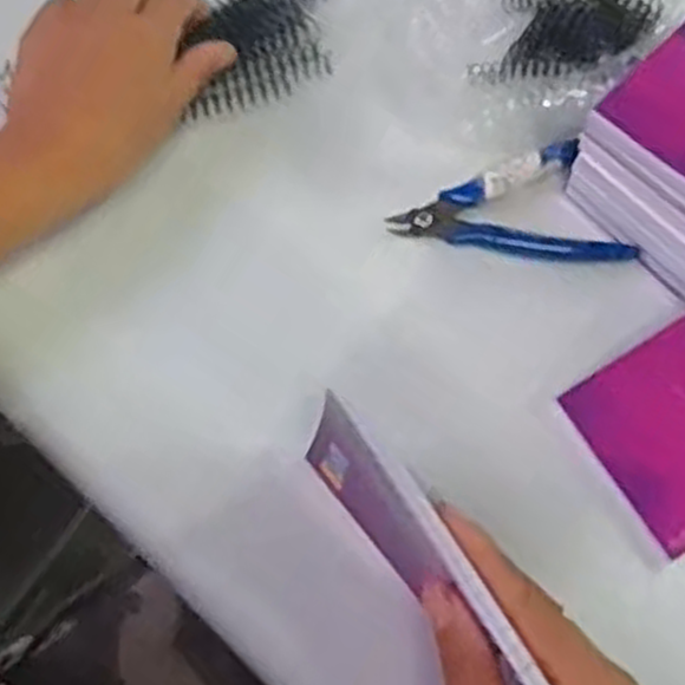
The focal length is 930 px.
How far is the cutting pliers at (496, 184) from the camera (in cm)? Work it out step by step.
Edges: (387, 227), (579, 146)
Real size across the line of sight: about 10.2 cm
Size in the image = sqrt((579 - 387)^2 + (227 - 146)^2) = 208 px
Distance from the camera = focal length * real size / size in the image = 930 * 10.2 / 208 = 45.6 cm
